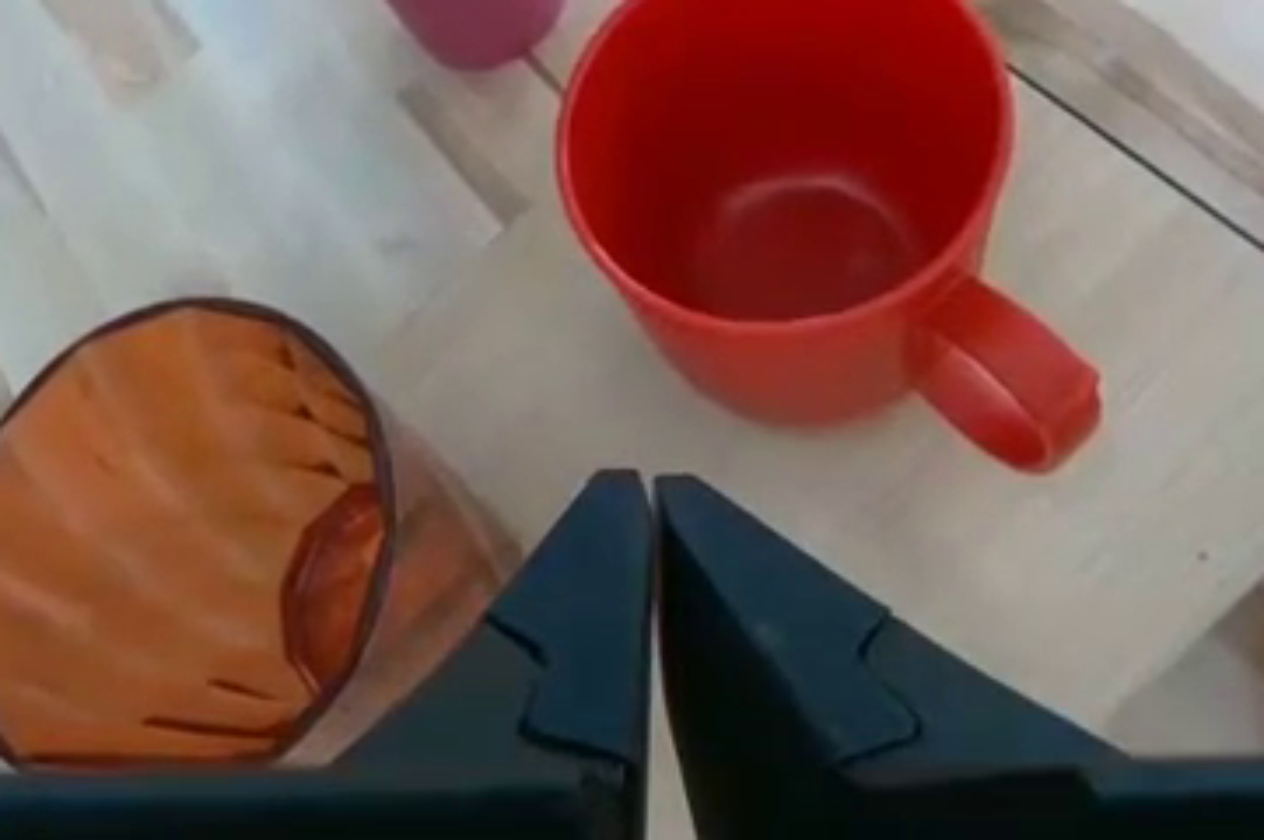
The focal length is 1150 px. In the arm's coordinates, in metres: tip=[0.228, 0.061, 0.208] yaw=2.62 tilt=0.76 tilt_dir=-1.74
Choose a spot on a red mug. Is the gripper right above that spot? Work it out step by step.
Red mug: pixel (786, 134)
Where the gripper would land: (857, 658)
Error right in the image ≈ -0.002 m
Error up in the image ≈ 0.122 m
Image right, in the arm's axes = (cos(yaw), sin(yaw)) = (cos(2.62), sin(2.62)) = (-0.867, 0.498)
Image up, in the arm's axes = (-sin(yaw), cos(yaw)) = (-0.498, -0.867)
Move = error right × image right + error up × image up = -0.002 × (-0.867, 0.498) + 0.122 × (-0.498, -0.867) = (-0.059, -0.107) m
New position = tip + move = (0.228, 0.061) + (-0.059, -0.107) = (0.169, -0.046) m
Distance to move = √((-0.059)² + (-0.107)²) = 0.122 m
Lined up (within 0.02 m)? 0.122 ≥ 0.02, so no
